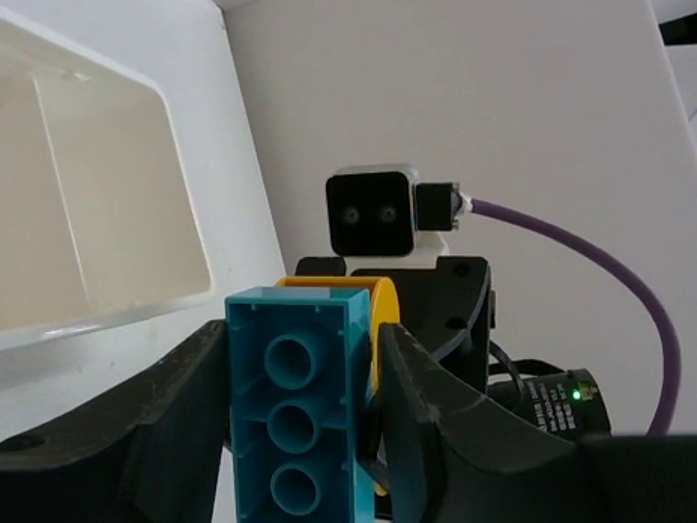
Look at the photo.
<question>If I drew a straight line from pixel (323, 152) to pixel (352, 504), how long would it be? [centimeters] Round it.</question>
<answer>73</answer>
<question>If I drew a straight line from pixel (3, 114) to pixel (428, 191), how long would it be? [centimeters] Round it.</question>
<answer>22</answer>
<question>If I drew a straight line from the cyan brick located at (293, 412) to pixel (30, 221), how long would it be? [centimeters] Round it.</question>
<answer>22</answer>
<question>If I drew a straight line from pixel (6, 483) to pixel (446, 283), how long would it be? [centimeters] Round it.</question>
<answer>20</answer>
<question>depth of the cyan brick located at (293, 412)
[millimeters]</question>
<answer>141</answer>
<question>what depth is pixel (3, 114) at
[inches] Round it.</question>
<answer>12</answer>
